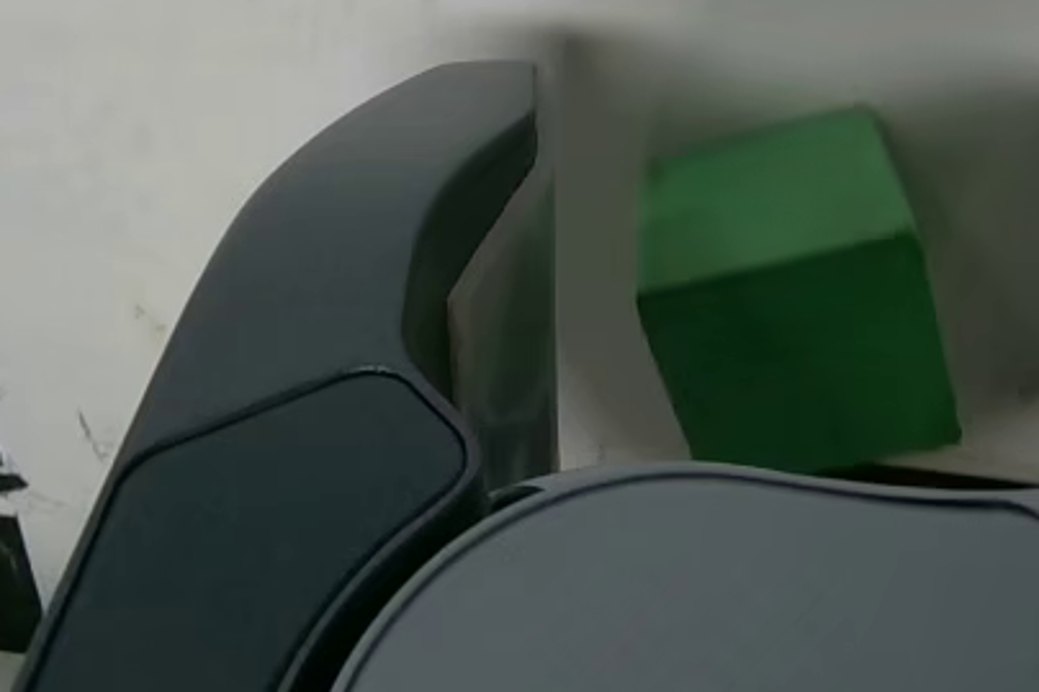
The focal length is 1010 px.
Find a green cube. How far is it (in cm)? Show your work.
Position in the image: (785, 289)
Edges: (647, 333), (925, 270)
Span in pixels = sqrt((925 - 647)**2 + (333 - 270)**2) = 285 px
True span ~ 3.8 cm
Depth = focal length * true span / span in pixels = 1010 * 3.8 / 285 = 13.5 cm
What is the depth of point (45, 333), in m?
0.205
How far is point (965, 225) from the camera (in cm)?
16.9
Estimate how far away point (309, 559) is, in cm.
6.4
